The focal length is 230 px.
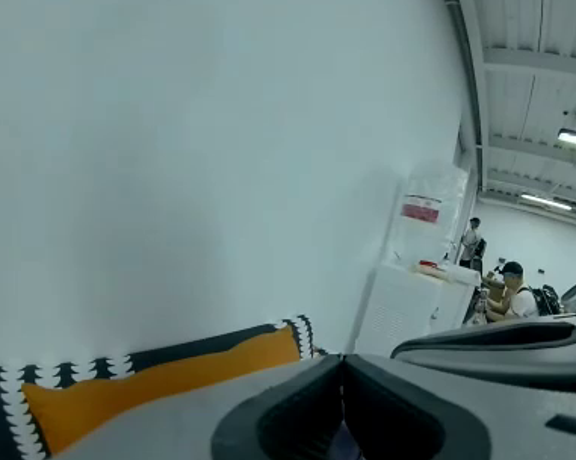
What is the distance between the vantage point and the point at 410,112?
3.115 ft

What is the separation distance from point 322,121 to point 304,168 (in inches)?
5.75

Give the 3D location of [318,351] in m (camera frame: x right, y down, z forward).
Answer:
(0.087, 0.397, 0.680)

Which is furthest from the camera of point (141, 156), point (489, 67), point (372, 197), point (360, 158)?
point (489, 67)

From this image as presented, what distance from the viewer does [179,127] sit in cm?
38.7

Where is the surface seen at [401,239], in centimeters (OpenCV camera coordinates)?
(49.8, 4.0, 92.5)

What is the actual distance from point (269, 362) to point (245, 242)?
0.274 meters

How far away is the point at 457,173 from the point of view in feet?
2.570

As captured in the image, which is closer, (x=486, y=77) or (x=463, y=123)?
(x=486, y=77)

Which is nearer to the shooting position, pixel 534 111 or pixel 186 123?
pixel 186 123

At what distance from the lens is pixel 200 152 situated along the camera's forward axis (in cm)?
42.3

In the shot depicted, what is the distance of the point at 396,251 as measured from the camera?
95.9 centimetres

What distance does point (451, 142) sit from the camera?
158.6 centimetres

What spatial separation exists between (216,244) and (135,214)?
0.171 meters

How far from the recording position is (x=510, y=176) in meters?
3.304

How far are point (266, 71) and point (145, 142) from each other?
0.291 meters

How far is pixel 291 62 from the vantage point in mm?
491

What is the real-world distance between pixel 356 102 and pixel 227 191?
51.5 cm

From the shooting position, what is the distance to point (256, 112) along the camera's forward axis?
1.558 feet

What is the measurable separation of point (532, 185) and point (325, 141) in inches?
208.78

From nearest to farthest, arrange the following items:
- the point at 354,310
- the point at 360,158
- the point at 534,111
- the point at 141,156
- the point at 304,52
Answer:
the point at 141,156
the point at 304,52
the point at 360,158
the point at 354,310
the point at 534,111

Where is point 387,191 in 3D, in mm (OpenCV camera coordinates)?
(439, -179, 948)

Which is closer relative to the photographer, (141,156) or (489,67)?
(141,156)
